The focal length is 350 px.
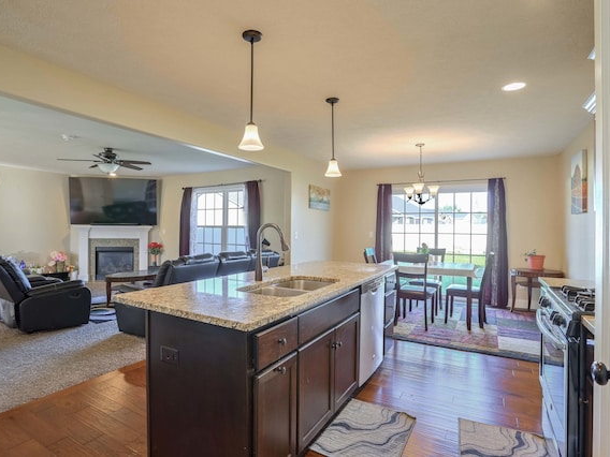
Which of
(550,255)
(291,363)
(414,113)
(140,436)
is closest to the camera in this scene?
(291,363)

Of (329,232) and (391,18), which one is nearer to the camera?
(391,18)

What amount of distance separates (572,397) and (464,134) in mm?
3553

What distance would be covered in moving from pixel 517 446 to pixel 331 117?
3.21 meters

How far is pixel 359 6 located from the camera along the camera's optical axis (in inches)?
76.1

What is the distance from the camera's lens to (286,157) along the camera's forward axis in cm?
539

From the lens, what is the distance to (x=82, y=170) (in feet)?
23.7

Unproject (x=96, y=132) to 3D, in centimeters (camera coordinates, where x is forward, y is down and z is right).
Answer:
(443, -125, -271)

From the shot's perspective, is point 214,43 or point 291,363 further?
point 214,43

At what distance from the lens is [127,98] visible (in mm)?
3104

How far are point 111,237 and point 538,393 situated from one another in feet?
27.2

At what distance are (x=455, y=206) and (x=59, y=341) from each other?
6293mm

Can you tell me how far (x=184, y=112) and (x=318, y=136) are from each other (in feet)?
5.76

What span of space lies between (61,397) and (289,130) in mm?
3458

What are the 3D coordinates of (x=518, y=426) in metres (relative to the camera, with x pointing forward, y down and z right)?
(2.37, 1.33, 1.43)

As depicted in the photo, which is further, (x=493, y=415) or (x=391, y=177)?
(x=391, y=177)

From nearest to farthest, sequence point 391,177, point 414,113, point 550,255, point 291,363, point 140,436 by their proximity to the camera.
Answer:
point 291,363 < point 140,436 < point 414,113 < point 550,255 < point 391,177

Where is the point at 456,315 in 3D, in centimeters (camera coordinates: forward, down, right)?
(517, 129, 223)

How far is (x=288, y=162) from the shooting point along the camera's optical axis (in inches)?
214

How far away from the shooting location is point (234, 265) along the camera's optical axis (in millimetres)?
4668

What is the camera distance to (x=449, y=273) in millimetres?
4522

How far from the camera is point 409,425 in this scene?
2339 mm

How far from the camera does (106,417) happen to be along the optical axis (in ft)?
7.55
